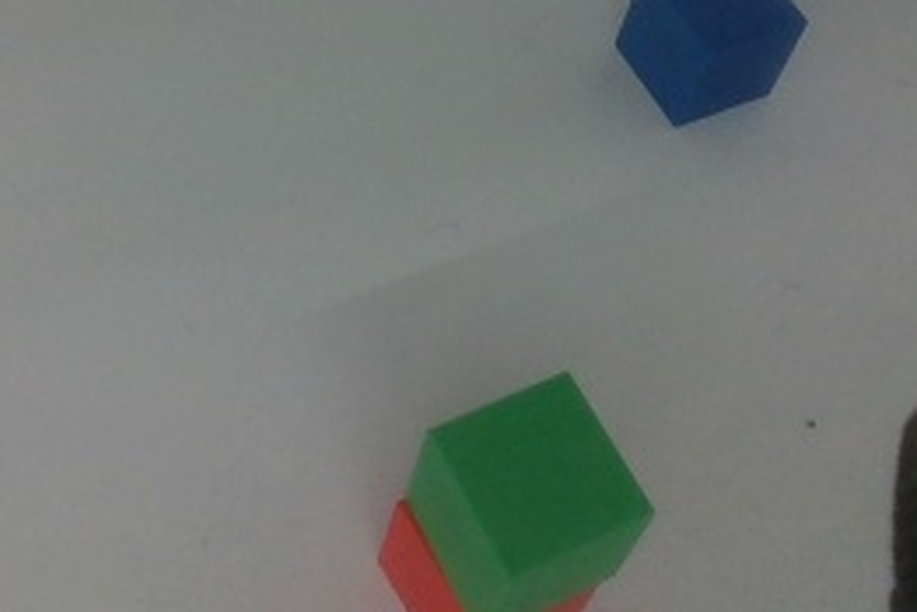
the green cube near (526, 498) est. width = 66 millimetres
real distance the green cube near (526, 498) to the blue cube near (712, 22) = 258 millimetres
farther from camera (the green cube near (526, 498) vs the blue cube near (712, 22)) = the blue cube
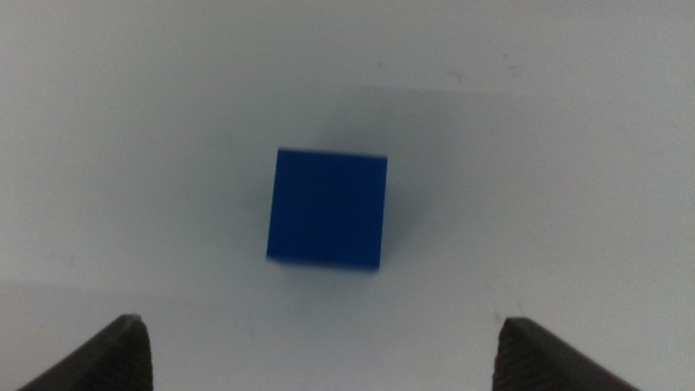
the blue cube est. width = 49 millimetres
